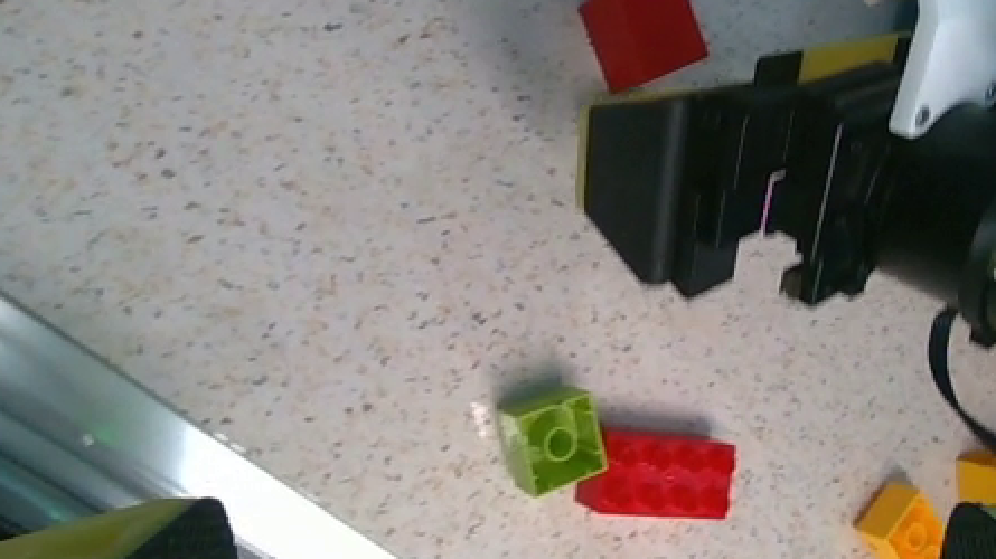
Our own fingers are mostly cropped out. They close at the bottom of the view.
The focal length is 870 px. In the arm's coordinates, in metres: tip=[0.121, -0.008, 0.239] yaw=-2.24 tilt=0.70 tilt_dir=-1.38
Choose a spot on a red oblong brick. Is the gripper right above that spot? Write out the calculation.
Red oblong brick: at (656, 472)
Going straight down, the gripper lands at: (259, 350)
Error right in the picture ≈ 0.148 m
Error up in the picture ≈ -0.054 m
Picture right, in the arm's axes = (cos(yaw), sin(yaw)) = (cos(-2.24), sin(-2.24)) = (-0.620, -0.784)
Picture up, in the arm's axes = (-sin(yaw), cos(yaw)) = (0.784, -0.620)
Move = error right · picture right + error up · picture up = 0.148 · (-0.620, -0.784) + (-0.054) · (0.784, -0.620) = (-0.134, -0.083) m
New position = tip + move = (0.121, -0.008) + (-0.134, -0.083) = (-0.013, -0.091) m
Length of the move = √((-0.134)² + (-0.083)²) = 0.158 m
Lined up (within 0.02 m)? 0.158 ≥ 0.02, so no
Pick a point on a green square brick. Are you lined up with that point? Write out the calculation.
Green square brick: at (551, 439)
Going straight down, the gripper lands at: (259, 350)
Error right in the picture ≈ 0.105 m
Error up in the picture ≈ -0.037 m
Picture right, in the arm's axes = (cos(yaw), sin(yaw)) = (cos(-2.24), sin(-2.24)) = (-0.620, -0.784)
Picture up, in the arm's axes = (-sin(yaw), cos(yaw)) = (0.784, -0.620)
Move = error right · picture right + error up · picture up = 0.105 · (-0.620, -0.784) + (-0.037) · (0.784, -0.620) = (-0.094, -0.059) m
New position = tip + move = (0.121, -0.008) + (-0.094, -0.059) = (0.027, -0.067) m
Length of the move = √((-0.094)² + (-0.059)²) = 0.111 m
Lined up (within 0.02 m)? 0.111 ≥ 0.02, so no
